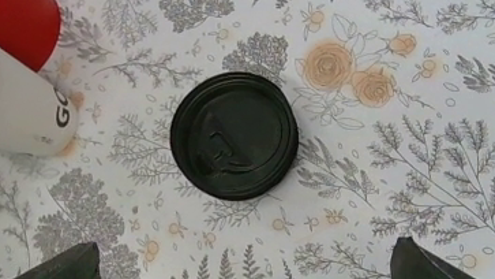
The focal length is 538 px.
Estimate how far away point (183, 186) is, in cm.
43.9
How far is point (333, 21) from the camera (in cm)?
42.1
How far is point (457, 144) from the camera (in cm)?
36.9
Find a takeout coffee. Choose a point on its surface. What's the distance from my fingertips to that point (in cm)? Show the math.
Where the fingertips would meet: at (244, 255), depth ≈ 14.9 cm
Takeout coffee: at (234, 136), depth ≈ 39.7 cm
Forward = object depth − fingertip depth = 39.7 − 14.9 = 24.8 cm
Right of the fingertips ≈ -1.1 cm
Down from the fingertips ≈ -5.6 cm
Total distance = √(forward² + right² + down²) = √(24.8² + (-1.1)² + (-5.6)²) = 25.4 cm
